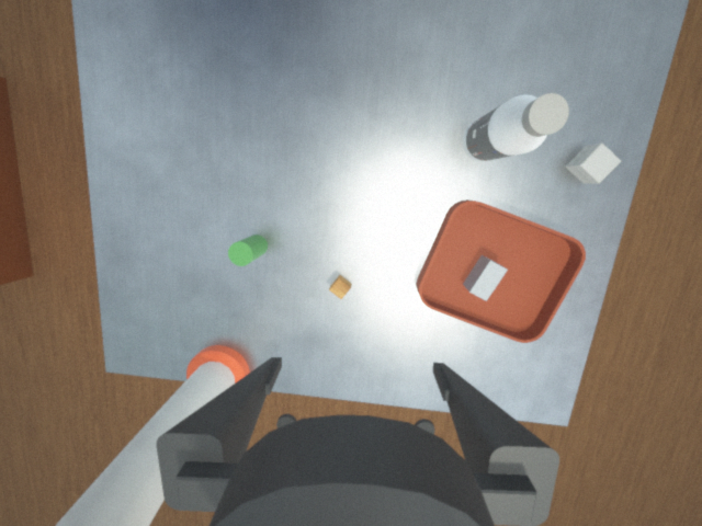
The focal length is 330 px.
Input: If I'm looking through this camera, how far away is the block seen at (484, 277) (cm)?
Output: From the lens, the block seen at (484, 277) is about 41.0 cm away.
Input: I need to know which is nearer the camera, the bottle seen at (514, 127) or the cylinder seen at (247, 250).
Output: Of the bottle seen at (514, 127) and the cylinder seen at (247, 250), the one in front from the camera's view is the bottle.
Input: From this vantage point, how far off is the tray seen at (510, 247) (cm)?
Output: The tray seen at (510, 247) has a depth from the camera of 43.4 cm.
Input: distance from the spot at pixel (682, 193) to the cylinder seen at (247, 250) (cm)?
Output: Between the spot at pixel (682, 193) and the cylinder seen at (247, 250), the distance is 135.9 cm.
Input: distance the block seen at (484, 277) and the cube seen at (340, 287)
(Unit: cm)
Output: The cube seen at (340, 287) lies at a distance from the block seen at (484, 277) of about 18.2 cm.
